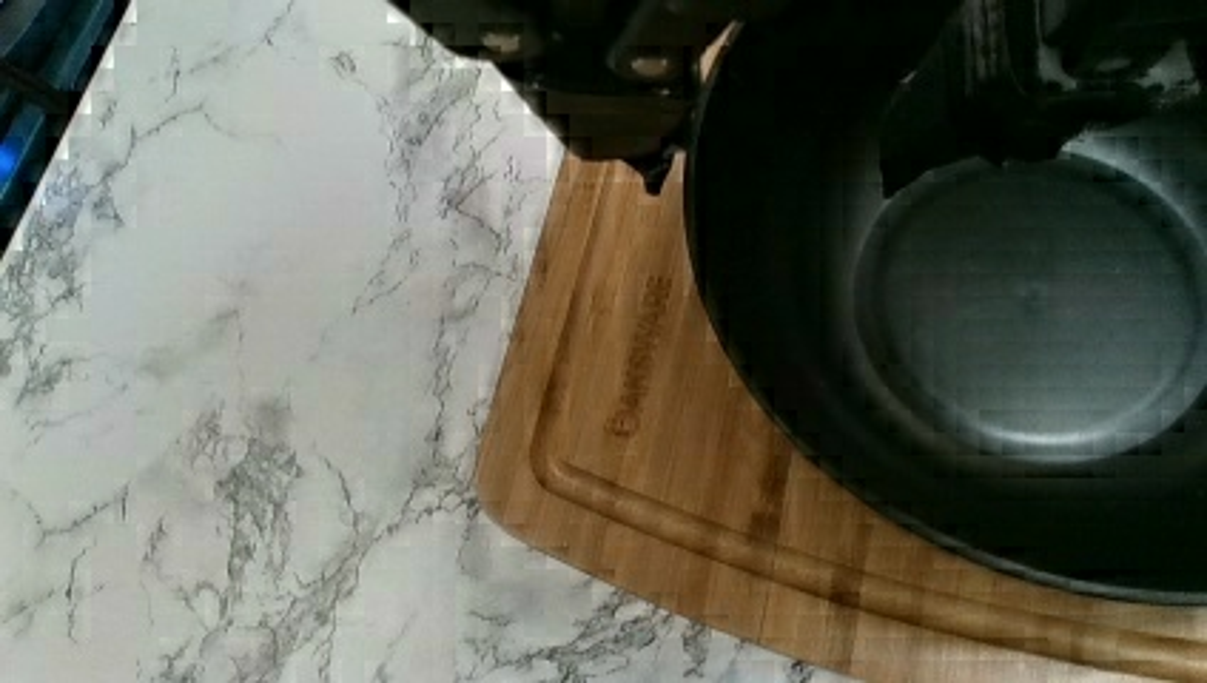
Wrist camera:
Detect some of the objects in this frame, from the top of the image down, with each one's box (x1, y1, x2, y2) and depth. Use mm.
black frying pan: [686, 11, 1207, 603], 229 mm
wooden cutting board: [478, 159, 1207, 683], 241 mm

